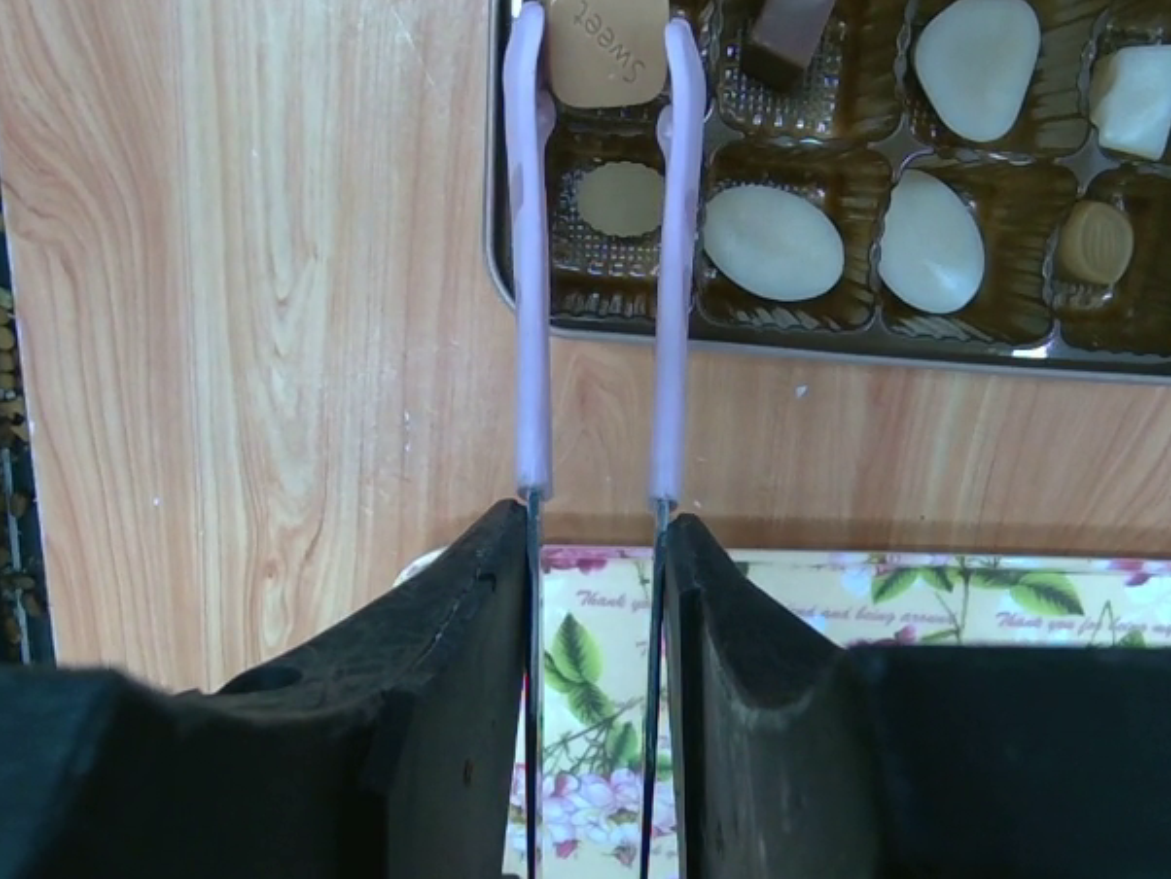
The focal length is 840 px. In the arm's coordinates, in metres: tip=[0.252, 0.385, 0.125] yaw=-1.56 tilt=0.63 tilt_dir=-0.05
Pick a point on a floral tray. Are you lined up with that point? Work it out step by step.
Floral tray: pixel (876, 597)
Spot straight below the gripper: (598, 394)
Error right in the picture ≈ 0.087 m
Error up in the picture ≈ -0.067 m
Picture right, in the arm's axes = (cos(yaw), sin(yaw)) = (cos(-1.56), sin(-1.56)) = (0.011, -1.000)
Picture up, in the arm's axes = (-sin(yaw), cos(yaw)) = (1.000, 0.011)
Move = error right * picture right + error up * picture up = 0.087 * (0.011, -1.000) + (-0.067) * (1.000, 0.011) = (-0.066, -0.088) m
Target = tip + move = (0.252, 0.385) + (-0.066, -0.088) = (0.186, 0.297) m
Length of the move = sqrt((-0.066)^2 + (-0.088)^2) = 0.110 m
Lined up (within 0.02 m)? 0.110 >= 0.02, so no
